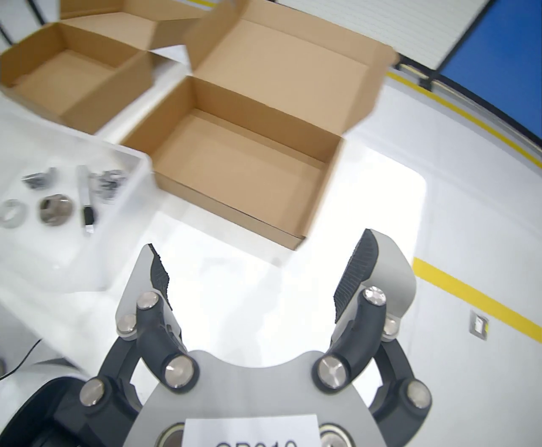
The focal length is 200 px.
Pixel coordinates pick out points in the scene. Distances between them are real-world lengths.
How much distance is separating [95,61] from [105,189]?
408 millimetres

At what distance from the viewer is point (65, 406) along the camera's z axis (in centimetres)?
43.5

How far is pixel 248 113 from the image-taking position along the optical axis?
393 mm

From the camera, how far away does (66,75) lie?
0.43 metres

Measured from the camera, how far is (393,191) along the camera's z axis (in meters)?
0.39

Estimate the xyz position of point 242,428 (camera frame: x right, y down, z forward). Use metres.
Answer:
(-0.005, 0.049, 0.046)

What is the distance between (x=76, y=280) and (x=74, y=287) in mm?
10

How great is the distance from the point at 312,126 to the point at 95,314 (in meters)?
0.44

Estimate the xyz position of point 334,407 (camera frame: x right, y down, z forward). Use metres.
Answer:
(0.017, 0.047, 0.049)

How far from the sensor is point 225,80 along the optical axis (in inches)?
14.73

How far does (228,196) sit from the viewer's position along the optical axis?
356 millimetres

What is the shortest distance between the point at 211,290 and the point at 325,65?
0.47 m

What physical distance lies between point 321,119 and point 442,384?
113.7 centimetres

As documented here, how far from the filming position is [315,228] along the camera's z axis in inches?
13.78

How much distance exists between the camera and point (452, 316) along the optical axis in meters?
0.87

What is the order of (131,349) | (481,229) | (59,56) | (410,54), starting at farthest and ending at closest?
(410,54), (481,229), (59,56), (131,349)

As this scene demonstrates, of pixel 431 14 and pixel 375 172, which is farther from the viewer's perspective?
pixel 431 14

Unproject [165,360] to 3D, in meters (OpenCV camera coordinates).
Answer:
(-0.030, 0.042, 0.060)

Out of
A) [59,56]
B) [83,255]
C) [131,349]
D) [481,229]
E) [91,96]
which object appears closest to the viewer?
[131,349]

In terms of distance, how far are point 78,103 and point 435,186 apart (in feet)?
4.95

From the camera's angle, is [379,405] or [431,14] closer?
[379,405]

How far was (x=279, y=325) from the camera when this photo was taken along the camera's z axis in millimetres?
285
